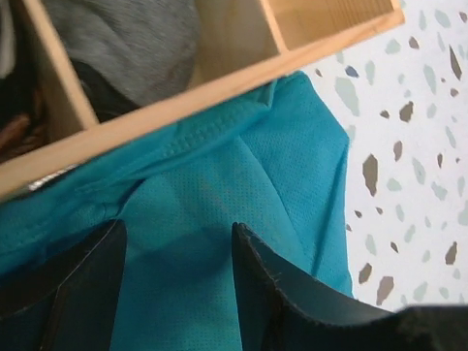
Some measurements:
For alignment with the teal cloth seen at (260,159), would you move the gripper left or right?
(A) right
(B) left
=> A
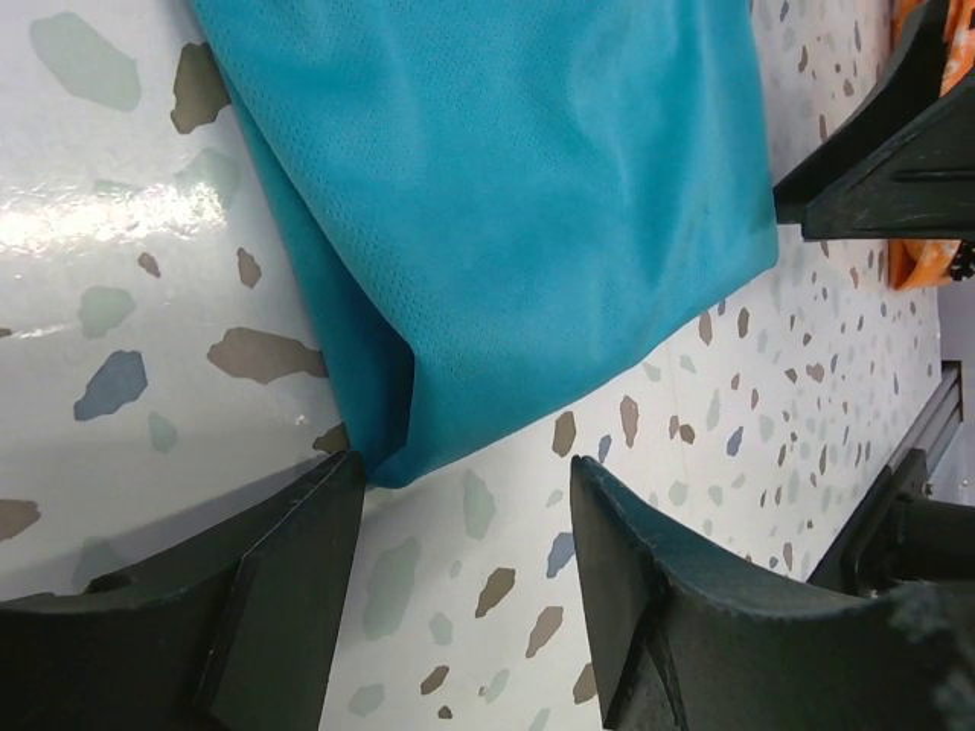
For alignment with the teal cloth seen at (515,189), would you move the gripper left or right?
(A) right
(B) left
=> A
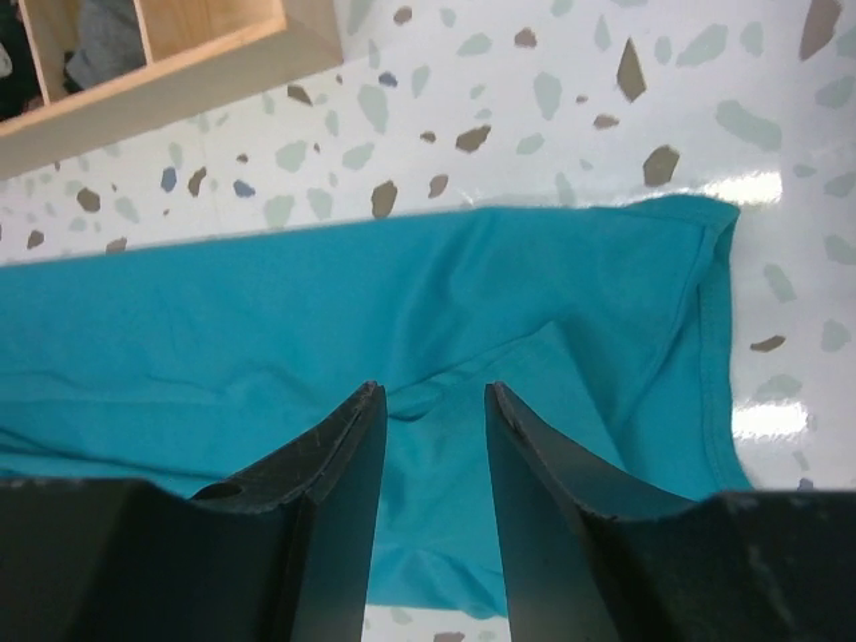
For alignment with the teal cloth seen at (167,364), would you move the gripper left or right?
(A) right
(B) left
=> B
